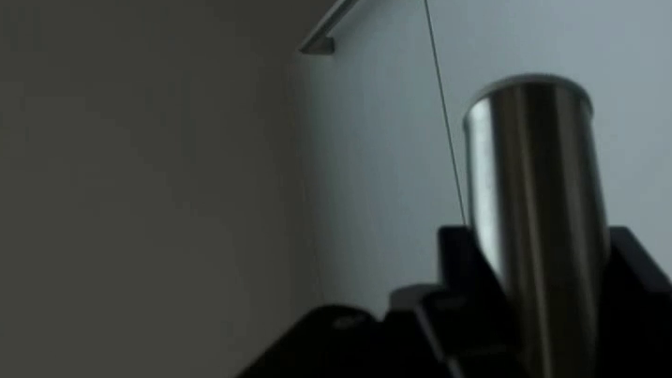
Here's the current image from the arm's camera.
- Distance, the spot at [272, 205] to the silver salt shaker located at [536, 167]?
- About 67.7 centimetres, straight-line.
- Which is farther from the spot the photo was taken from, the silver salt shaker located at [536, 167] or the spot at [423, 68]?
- Looks like the spot at [423, 68].
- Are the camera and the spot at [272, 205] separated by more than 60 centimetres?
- Yes
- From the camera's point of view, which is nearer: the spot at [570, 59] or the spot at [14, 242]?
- The spot at [570, 59], by the look of it.
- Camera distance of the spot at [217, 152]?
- It's 79.9 centimetres away.
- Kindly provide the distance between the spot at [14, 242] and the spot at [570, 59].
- 56.0 centimetres
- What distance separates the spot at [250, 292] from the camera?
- I'd say 78.3 centimetres.
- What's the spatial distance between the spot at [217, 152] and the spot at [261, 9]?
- It comes to 18.8 centimetres.
